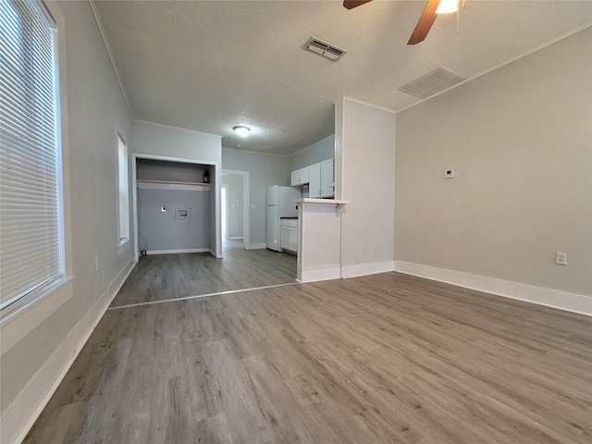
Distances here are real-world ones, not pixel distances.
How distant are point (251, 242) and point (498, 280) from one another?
5014mm

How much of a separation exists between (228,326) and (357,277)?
217 centimetres

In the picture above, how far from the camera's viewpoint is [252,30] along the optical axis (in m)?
2.08

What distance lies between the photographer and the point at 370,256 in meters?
3.67

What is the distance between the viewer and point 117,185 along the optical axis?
8.92 ft

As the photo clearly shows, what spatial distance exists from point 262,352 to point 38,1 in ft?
7.41

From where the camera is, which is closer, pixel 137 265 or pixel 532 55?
pixel 532 55

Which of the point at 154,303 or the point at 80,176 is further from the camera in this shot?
the point at 154,303

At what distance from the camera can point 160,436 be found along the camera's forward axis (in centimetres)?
92

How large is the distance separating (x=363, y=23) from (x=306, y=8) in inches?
20.2

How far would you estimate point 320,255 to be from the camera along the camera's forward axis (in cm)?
331

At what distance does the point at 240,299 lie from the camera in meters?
2.52

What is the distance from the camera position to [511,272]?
257 centimetres

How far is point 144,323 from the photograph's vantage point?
193 cm

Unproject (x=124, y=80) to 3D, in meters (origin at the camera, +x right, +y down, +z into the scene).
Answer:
(-2.12, -1.76, 2.88)

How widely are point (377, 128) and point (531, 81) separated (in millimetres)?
1698

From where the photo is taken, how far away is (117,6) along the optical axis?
1851mm

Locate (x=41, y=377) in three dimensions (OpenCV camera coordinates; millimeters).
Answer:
(-1170, 715, 1068)

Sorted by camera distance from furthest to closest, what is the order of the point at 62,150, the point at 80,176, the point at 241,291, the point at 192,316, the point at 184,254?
the point at 184,254
the point at 241,291
the point at 192,316
the point at 80,176
the point at 62,150

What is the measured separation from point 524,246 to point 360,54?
2.66 metres

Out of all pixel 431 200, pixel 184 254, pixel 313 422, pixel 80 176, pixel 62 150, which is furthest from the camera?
pixel 184 254

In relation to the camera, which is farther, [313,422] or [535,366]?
[535,366]

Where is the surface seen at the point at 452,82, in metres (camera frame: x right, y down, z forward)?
(1.98, -1.76, 2.94)
